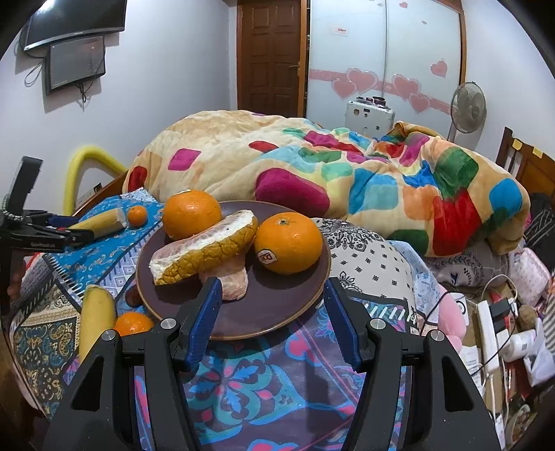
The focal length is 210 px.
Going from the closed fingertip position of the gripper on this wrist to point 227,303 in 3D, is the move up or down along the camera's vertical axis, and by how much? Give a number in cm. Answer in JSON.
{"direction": "down", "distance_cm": 2.6}

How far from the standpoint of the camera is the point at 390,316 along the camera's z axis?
0.161m

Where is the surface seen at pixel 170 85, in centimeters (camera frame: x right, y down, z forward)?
(-85.5, -122.5, 136.9)

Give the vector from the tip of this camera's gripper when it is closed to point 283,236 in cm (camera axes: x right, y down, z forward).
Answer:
(0.9, -3.2, 4.8)

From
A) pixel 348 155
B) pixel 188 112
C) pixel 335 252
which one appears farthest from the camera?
pixel 188 112

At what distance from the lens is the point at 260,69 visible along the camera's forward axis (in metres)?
2.055

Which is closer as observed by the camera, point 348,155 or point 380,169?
point 380,169

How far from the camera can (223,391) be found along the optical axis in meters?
0.118

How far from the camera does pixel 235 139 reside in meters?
0.647

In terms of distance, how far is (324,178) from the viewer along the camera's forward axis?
470 mm

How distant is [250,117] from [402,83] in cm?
150.6

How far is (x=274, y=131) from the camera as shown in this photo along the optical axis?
2.434 ft

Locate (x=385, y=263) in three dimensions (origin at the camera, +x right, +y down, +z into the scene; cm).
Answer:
(12.5, 3.6, 20.9)

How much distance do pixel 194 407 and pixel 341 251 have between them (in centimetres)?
20.9

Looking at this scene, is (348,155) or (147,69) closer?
(348,155)

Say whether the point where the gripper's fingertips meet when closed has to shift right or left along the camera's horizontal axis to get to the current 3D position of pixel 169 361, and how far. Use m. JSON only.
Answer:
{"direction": "left", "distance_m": 0.034}

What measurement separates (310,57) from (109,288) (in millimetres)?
2092

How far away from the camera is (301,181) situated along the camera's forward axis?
41.1cm

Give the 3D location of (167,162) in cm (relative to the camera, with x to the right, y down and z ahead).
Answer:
(-30.9, -20.1, 56.5)

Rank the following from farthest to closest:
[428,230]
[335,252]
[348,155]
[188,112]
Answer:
[188,112] → [348,155] → [428,230] → [335,252]

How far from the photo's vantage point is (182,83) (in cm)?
149.6

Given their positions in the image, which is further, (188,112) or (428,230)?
(188,112)

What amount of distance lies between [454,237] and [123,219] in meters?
0.632

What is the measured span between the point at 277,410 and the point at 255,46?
292.8cm

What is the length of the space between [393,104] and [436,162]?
4.735ft

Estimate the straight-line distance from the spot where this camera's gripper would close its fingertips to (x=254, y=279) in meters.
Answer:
0.070

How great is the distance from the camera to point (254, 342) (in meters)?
0.150
